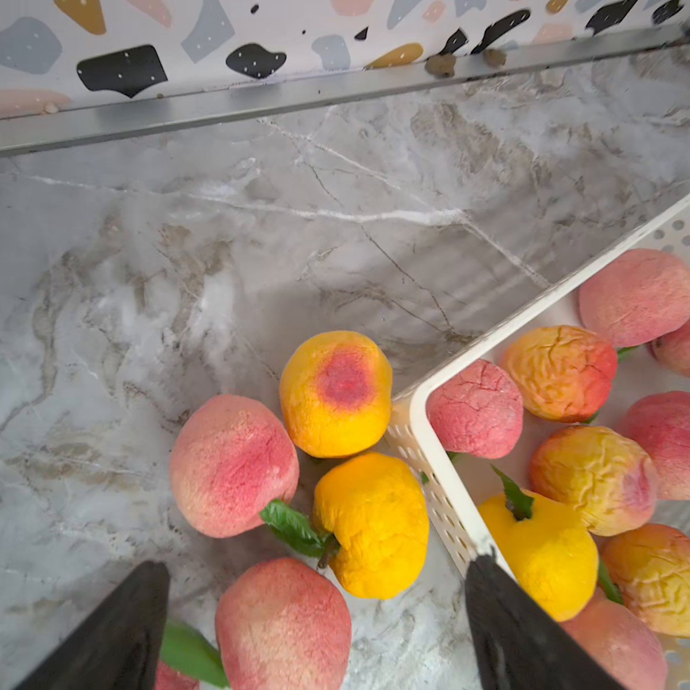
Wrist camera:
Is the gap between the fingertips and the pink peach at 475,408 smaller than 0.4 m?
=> Yes.
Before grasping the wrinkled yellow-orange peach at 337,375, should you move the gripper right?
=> Yes.
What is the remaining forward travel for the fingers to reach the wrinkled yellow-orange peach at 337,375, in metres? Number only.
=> 0.120
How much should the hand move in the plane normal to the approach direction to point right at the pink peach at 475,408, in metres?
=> 0.095 right, 0.042 down
